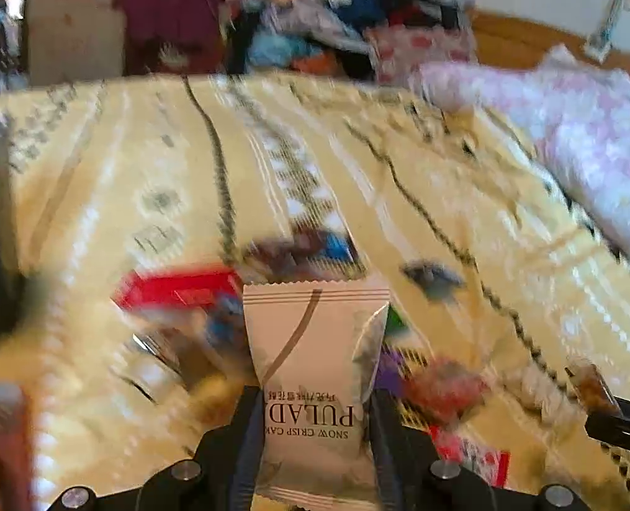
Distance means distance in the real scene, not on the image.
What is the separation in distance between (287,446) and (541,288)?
51.0 centimetres

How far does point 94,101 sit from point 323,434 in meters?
1.04

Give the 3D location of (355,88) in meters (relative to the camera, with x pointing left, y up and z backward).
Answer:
(-0.121, 0.518, -1.100)

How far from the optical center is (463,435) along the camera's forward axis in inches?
11.51

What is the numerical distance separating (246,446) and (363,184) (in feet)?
2.00

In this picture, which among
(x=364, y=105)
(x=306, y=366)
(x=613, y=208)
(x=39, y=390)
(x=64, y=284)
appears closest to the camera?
(x=306, y=366)

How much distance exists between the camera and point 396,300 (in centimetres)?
43.2

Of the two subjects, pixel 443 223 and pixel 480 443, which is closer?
pixel 480 443

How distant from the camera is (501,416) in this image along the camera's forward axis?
1.036 feet

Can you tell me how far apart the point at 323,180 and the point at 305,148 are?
13.4 centimetres

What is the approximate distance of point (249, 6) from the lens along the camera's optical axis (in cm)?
139.2

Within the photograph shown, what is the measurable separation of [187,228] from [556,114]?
75.6 cm

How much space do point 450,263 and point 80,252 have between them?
18.96 inches

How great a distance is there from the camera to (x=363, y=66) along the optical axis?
137.5 centimetres

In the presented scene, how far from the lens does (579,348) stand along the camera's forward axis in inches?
15.93

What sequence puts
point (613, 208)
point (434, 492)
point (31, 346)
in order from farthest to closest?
point (613, 208)
point (31, 346)
point (434, 492)

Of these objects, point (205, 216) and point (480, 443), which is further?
point (205, 216)

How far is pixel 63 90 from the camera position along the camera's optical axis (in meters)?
0.90

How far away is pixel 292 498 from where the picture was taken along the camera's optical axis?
105 millimetres

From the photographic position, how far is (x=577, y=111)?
0.70 meters

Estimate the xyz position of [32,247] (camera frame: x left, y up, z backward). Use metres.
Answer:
(0.337, 0.021, -0.367)

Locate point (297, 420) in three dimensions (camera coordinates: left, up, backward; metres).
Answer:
(0.006, -0.051, -0.110)

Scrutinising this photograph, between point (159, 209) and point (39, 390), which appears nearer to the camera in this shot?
point (39, 390)
